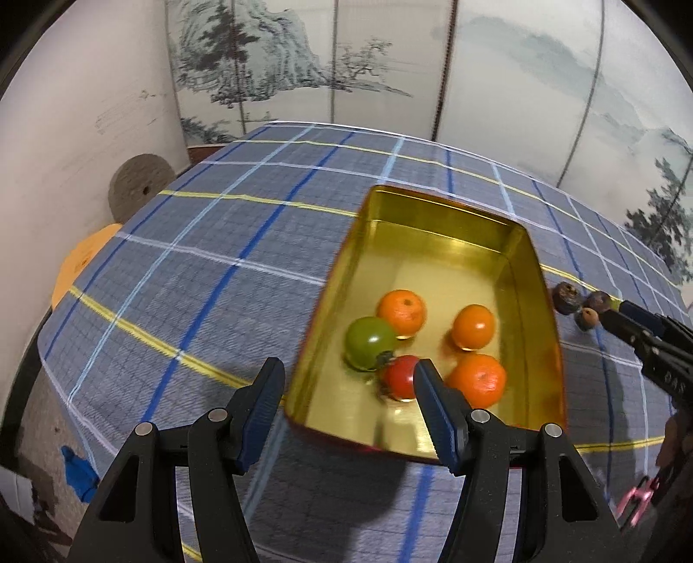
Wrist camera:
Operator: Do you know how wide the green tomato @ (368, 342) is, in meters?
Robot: 0.040
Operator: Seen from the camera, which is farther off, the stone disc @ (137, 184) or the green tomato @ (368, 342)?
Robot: stone disc
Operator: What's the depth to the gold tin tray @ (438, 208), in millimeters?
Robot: 258
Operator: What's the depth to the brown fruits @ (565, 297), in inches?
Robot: 8.5
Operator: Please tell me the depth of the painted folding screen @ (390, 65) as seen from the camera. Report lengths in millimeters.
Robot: 666
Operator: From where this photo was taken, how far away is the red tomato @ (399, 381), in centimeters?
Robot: 15.7
